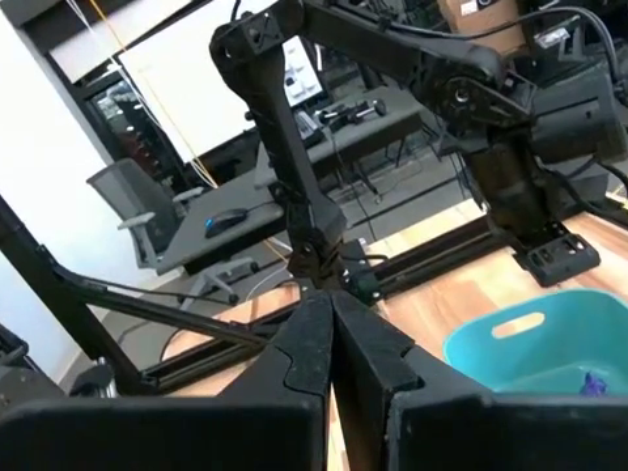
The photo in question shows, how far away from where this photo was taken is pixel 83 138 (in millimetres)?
3245

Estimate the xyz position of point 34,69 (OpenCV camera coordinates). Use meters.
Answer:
(-2.095, -1.240, 3.020)

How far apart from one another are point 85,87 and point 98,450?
383.8 cm

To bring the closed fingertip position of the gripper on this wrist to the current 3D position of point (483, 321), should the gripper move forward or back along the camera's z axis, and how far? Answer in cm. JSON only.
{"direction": "forward", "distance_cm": 28.1}

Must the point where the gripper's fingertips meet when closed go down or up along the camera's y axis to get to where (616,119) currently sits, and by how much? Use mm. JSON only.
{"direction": "up", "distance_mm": 110}

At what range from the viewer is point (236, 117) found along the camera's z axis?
300.3 cm

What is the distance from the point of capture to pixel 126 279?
3218mm

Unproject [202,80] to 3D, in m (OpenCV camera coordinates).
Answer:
(-0.785, -1.082, 2.895)

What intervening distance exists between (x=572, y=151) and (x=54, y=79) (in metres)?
3.728

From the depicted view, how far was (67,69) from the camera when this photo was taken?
10.156 feet

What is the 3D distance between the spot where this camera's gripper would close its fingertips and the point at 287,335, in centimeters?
3.5

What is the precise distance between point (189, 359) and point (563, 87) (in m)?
0.626

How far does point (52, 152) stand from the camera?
2962 mm

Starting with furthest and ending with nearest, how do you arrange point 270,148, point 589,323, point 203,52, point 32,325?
point 203,52 → point 32,325 → point 270,148 → point 589,323

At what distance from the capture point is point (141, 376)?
66.6cm

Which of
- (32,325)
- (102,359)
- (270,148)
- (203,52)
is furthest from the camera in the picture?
(203,52)

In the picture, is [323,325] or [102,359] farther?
[102,359]

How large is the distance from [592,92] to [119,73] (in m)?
3.480

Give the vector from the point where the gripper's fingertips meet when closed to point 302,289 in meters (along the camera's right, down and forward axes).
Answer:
(-0.025, 0.071, 0.590)

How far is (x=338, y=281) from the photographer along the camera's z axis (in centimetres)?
61.6

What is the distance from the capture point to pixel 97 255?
3052 mm

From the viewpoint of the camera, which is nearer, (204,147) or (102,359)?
(102,359)

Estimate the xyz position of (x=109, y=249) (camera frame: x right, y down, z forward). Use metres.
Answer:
(-1.576, 0.105, 3.150)

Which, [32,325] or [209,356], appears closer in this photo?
[209,356]

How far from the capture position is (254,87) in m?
0.482

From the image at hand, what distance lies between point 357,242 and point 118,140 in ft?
10.584

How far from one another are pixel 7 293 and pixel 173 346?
87.81 inches
